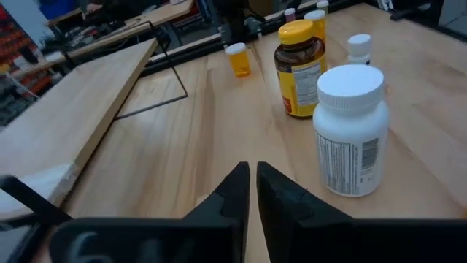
1. If the right side of the image is trimmed away right up to the gripper, is the small white bottle at (351, 114) removed?
yes
2. Suppose a robot drags the small white bottle at (351, 114) a little to the left. Relative to the image, is that away from the centre or toward the centre?
toward the centre
